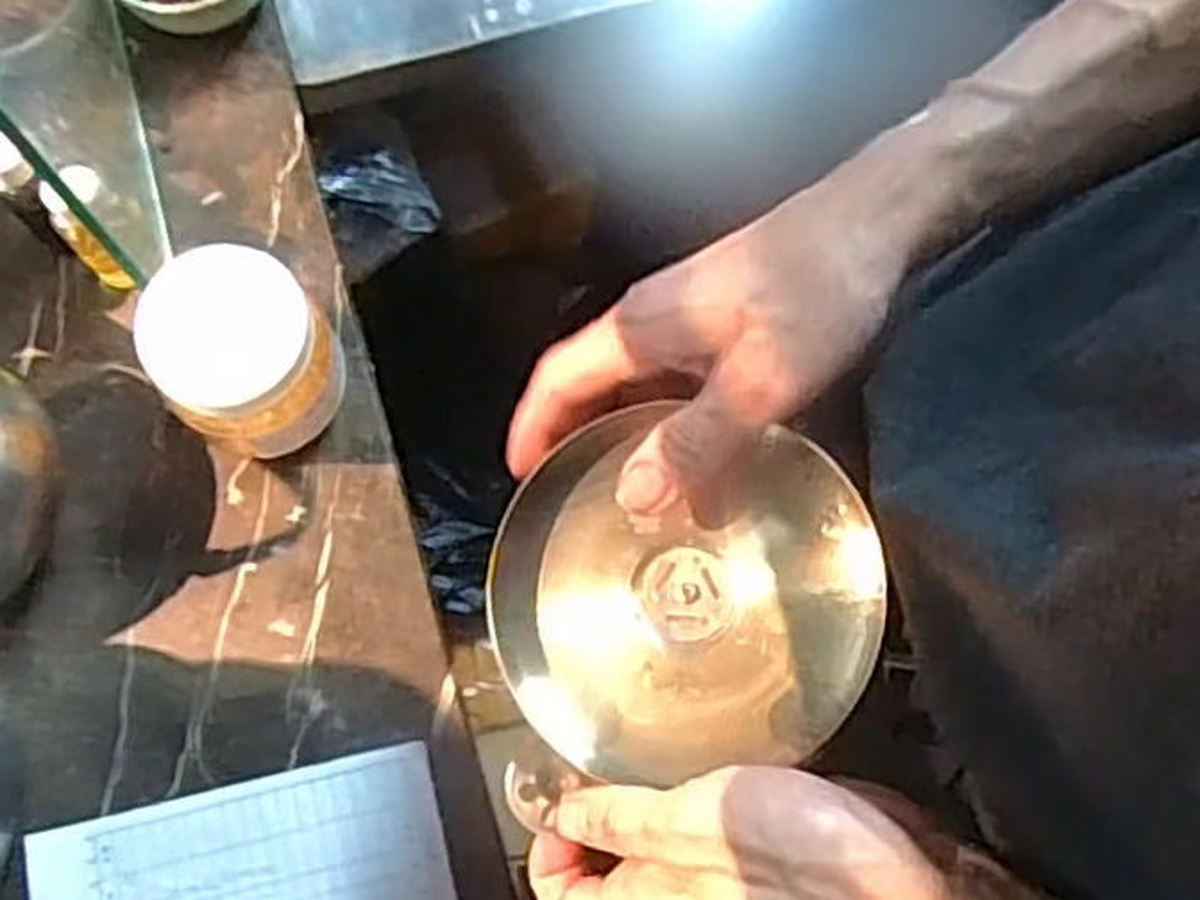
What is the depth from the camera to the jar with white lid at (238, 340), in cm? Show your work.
Edge pixels: (240, 244), (240, 455)
True size across the view ≈ 10.0 cm
Apparent size = 455 − 244 = 211 px
Focal length ≈ 1130 px
Depth = focal length × true size ÷ apparent size = 1130 × 10.0 ÷ 211 = 53.6 cm
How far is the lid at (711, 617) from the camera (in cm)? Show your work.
Edge pixels: (484, 594), (887, 594)
True size across the view ≈ 14.4 cm
Apparent size = 887 − 484 = 403 px
Depth = focal length × true size ÷ apparent size = 1130 × 14.4 ÷ 403 = 40.4 cm
